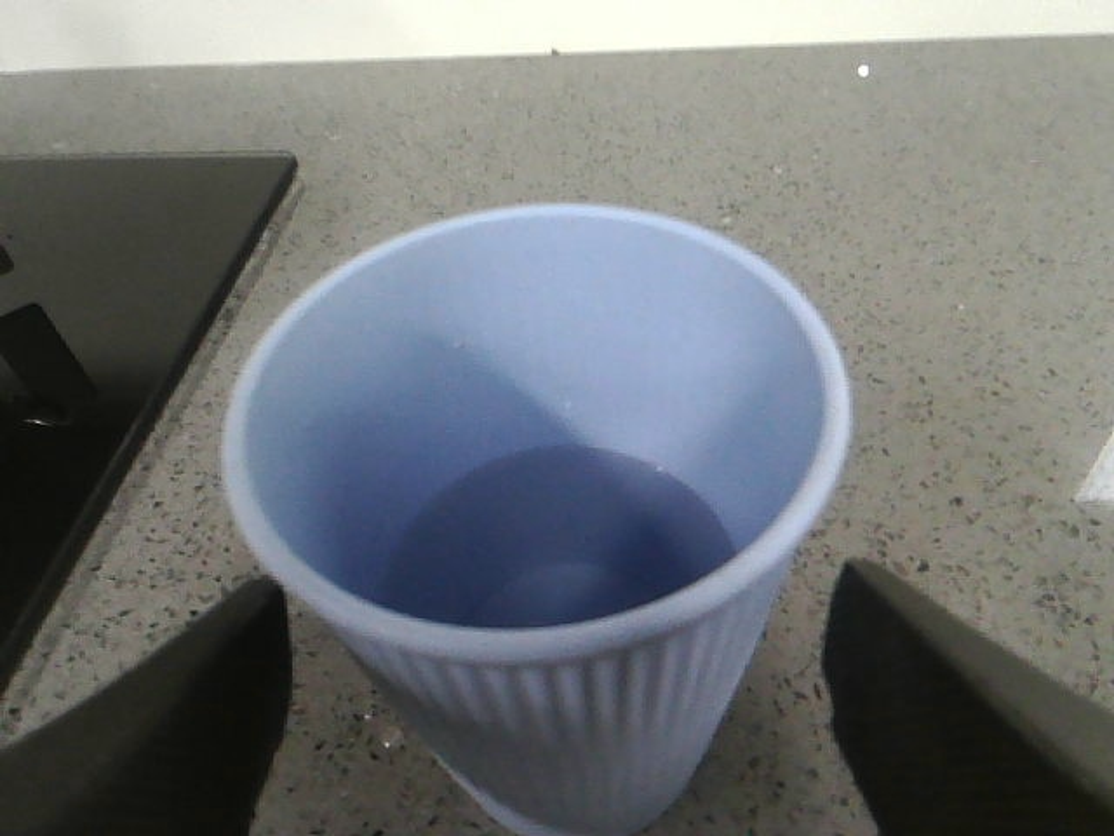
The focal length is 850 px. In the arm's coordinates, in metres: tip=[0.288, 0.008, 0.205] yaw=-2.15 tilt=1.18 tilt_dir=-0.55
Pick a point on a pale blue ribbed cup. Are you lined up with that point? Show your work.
Pale blue ribbed cup: pixel (542, 525)
Going straight down, the gripper lands: below the picture
Offset right in the picture ≈ -0.007 m
Offset up in the picture ≈ 0.051 m
Picture right, in the arm's axes = (cos(yaw), sin(yaw)) = (cos(-2.15), sin(-2.15)) = (-0.547, -0.837)
Picture up, in the arm's axes = (-sin(yaw), cos(yaw)) = (0.837, -0.547)
Move = offset right × picture right + offset up × picture up = -0.007 × (-0.547, -0.837) + 0.051 × (0.837, -0.547) = (0.047, -0.022) m
New position = tip + move = (0.288, 0.008) + (0.047, -0.022) = (0.335, -0.014) m
Distance to move = √(0.047² + (-0.022)²) = 0.052 m
Lined up (within 0.02 m)? 0.052 ≥ 0.02, so no
